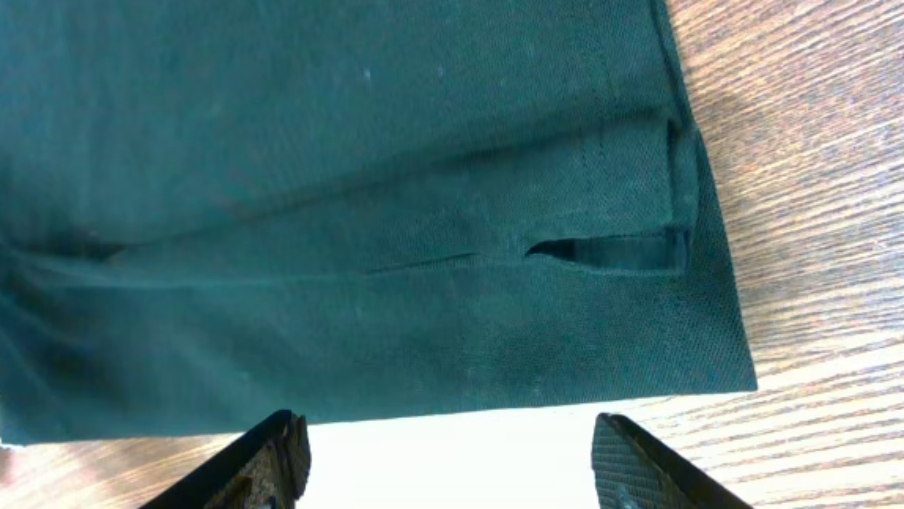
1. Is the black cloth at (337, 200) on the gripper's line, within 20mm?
No
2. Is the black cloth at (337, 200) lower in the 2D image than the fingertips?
No.
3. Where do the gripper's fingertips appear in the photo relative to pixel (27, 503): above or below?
The gripper's fingertips appear above pixel (27, 503) in the photo.
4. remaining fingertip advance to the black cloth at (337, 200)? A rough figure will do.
Close to 11cm.
